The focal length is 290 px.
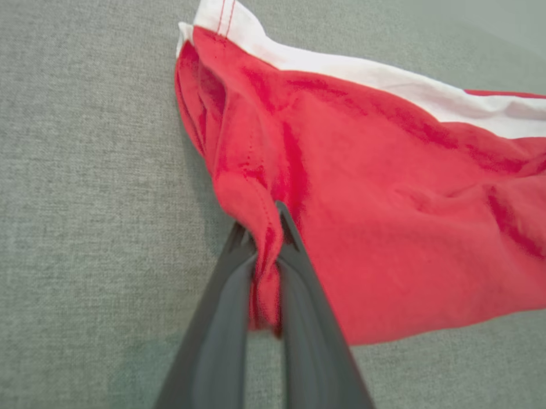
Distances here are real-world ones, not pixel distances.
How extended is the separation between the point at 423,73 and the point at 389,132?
91mm

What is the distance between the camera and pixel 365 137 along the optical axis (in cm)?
18.3

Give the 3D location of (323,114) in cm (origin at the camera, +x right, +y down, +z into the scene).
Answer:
(3.0, -5.4, 16.9)

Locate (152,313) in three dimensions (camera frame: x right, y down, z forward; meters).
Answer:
(-0.046, 0.042, 0.107)

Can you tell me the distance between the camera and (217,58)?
0.500ft

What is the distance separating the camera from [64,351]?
0.093 meters

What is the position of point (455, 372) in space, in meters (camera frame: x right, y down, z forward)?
(0.097, 0.089, 0.155)

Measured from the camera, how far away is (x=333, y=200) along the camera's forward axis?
14.6cm

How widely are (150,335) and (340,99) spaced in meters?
0.167

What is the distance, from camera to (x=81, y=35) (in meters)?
0.133

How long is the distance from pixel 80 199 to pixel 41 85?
0.059 meters

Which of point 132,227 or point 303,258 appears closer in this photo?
point 303,258

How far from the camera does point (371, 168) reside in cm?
17.6

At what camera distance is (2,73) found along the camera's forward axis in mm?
111

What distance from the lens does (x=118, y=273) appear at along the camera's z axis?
0.346 ft

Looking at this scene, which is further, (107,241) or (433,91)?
(433,91)

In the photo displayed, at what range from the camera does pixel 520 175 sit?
23.1 cm

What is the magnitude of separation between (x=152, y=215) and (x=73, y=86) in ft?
0.239

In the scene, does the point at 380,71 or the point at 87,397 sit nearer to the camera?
the point at 87,397

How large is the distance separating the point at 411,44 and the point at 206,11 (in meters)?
0.198

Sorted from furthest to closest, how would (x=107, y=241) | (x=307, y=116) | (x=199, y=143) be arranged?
(x=307, y=116)
(x=199, y=143)
(x=107, y=241)

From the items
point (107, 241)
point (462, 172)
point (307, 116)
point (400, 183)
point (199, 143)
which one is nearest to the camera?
point (107, 241)

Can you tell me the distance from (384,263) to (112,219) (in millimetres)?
129
